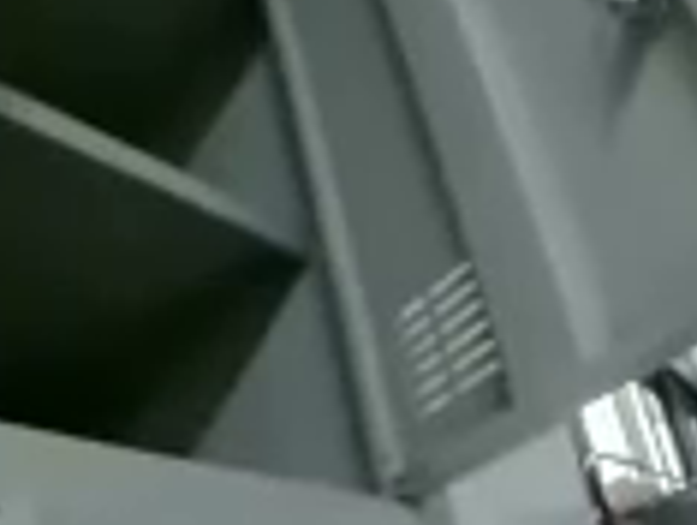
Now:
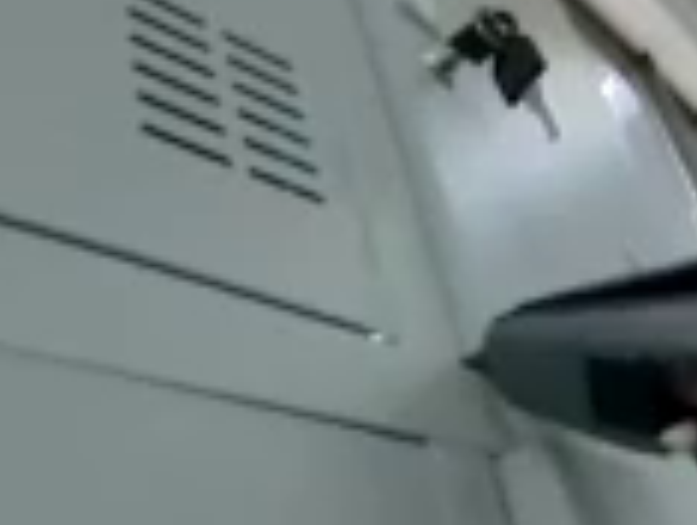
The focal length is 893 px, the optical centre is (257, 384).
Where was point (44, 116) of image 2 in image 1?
out of view
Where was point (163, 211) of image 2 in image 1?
out of view
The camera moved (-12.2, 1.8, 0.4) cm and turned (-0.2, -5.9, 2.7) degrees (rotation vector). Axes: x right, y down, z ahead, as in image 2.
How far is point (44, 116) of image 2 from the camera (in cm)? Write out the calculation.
In image 1: out of view, so can't triangulate
Estimated depth ≈ 20.0 cm
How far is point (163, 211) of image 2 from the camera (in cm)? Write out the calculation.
In image 1: out of view, so can't triangulate
Estimated depth ≈ 21.4 cm
